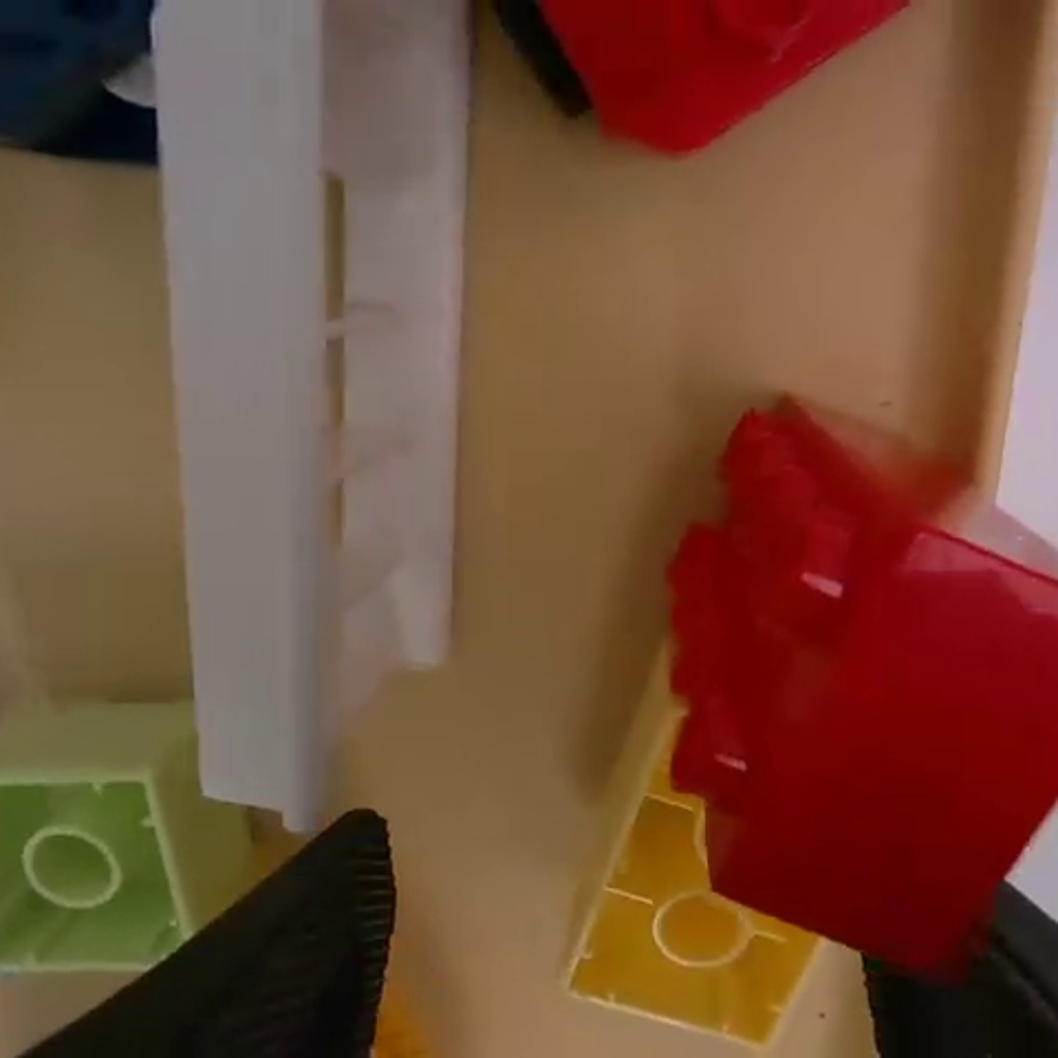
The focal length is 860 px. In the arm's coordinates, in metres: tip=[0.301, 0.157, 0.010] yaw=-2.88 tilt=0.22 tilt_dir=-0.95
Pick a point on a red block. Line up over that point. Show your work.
Red block: pixel (931, 739)
Going straight down, the gripper lands at: (632, 772)
Offset right in the picture ≈ 0.023 m
Offset up in the picture ≈ 0.028 m
Picture right, in the arm's axes = (cos(yaw), sin(yaw)) = (cos(-2.88), sin(-2.88)) = (-0.966, -0.259)
Picture up, in the arm's axes = (-sin(yaw), cos(yaw)) = (0.259, -0.966)
Move = offset right * picture right + offset up * picture up = 0.023 * (-0.966, -0.259) + 0.028 * (0.259, -0.966) = (-0.015, -0.033) m
Target = tip + move = (0.301, 0.157) + (-0.015, -0.033) = (0.286, 0.124) m
Length of the move = sqrt((-0.015)^2 + (-0.033)^2) = 0.036 m
Lined up already (within 0.02 m)? 0.036 >= 0.02, so no
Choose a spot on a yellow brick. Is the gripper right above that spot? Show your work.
Yellow brick: pixel (699, 940)
Going straight down, the gripper lands at: (632, 772)
Offset right in the picture ≈ 0.008 m
Offset up in the picture ≈ -0.027 m
Picture right, in the arm's axes = (cos(yaw), sin(yaw)) = (cos(-2.88), sin(-2.88)) = (-0.966, -0.259)
Picture up, in the arm's axes = (-sin(yaw), cos(yaw)) = (0.259, -0.966)
Move = offset right * picture right + offset up * picture up = 0.008 * (-0.966, -0.259) + (-0.027) * (0.259, -0.966) = (-0.015, 0.024) m
Target = tip + move = (0.301, 0.157) + (-0.015, 0.024) = (0.286, 0.181) m
Length of the move = sqrt((-0.015)^2 + 0.024^2) = 0.028 m
Lined up (within 0.02 m)? 0.028 >= 0.02, so no
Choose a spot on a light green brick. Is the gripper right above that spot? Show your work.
Light green brick: pixel (84, 836)
Going straight down, the gripper lands at: (632, 772)
Offset right in the picture ≈ -0.074 m
Offset up in the picture ≈ -0.011 m
Picture right, in the arm's axes = (cos(yaw), sin(yaw)) = (cos(-2.88), sin(-2.88)) = (-0.966, -0.259)
Picture up, in the arm's axes = (-sin(yaw), cos(yaw)) = (0.259, -0.966)
Move = offset right * picture right + offset up * picture up = -0.074 * (-0.966, -0.259) + (-0.011) * (0.259, -0.966) = (0.069, 0.030) m
Target = tip + move = (0.301, 0.157) + (0.069, 0.030) = (0.370, 0.187) m
Length of the move = sqrt(0.069^2 + 0.030^2) = 0.075 m
Lined up (within 0.02 m)? 0.075 >= 0.02, so no
